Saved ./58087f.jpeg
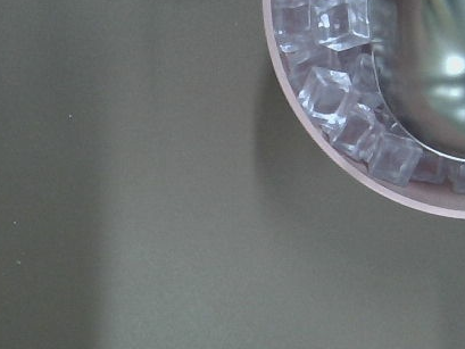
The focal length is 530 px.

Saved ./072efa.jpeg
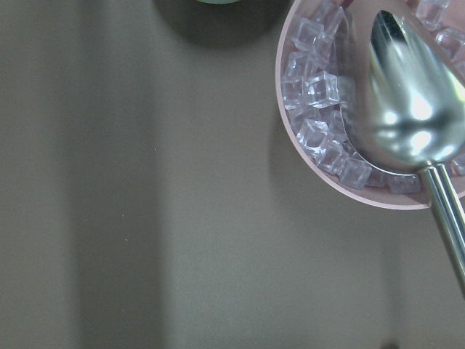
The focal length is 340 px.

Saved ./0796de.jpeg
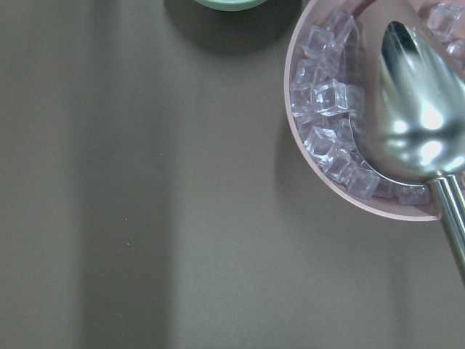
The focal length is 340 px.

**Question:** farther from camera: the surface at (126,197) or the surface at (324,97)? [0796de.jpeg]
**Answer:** the surface at (126,197)

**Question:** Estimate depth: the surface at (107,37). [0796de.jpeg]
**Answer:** 0.333 m

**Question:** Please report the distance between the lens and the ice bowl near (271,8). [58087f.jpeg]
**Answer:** 0.233 m

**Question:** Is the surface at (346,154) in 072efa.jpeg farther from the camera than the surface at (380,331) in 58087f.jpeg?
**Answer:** nope

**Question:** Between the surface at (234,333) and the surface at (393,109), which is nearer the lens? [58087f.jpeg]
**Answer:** the surface at (393,109)

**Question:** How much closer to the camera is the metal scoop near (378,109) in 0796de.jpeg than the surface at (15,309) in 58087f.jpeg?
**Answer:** 0.069 m

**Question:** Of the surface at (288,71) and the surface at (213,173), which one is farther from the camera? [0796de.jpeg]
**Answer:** the surface at (213,173)

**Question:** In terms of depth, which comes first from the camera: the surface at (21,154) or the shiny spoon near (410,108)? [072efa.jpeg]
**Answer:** the shiny spoon near (410,108)

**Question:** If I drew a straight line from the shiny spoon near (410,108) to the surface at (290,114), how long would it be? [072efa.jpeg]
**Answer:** 0.088 m

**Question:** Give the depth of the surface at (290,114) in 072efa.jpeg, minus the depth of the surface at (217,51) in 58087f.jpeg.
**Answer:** -0.046 m

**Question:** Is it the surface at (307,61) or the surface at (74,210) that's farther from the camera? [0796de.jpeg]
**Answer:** the surface at (74,210)

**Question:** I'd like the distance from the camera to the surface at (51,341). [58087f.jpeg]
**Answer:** 0.330 m

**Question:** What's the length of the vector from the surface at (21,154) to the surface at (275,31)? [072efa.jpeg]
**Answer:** 0.281 m

